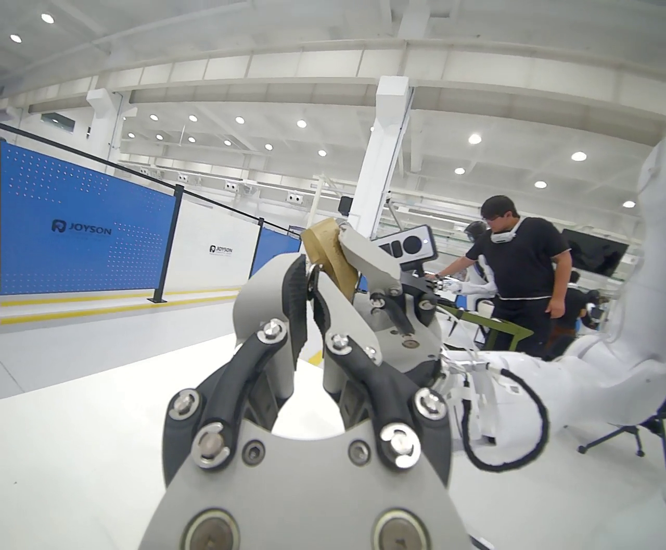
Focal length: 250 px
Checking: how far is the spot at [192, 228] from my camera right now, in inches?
I'd say 102 inches.
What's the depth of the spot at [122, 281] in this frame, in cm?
The depth is 207 centimeters.
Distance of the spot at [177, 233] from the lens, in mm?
The depth is 2442 millimeters.
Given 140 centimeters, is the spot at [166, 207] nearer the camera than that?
No.
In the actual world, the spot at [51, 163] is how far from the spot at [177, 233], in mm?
Best guess: 1095 millimeters.
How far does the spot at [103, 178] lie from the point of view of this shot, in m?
1.73 meters or so.
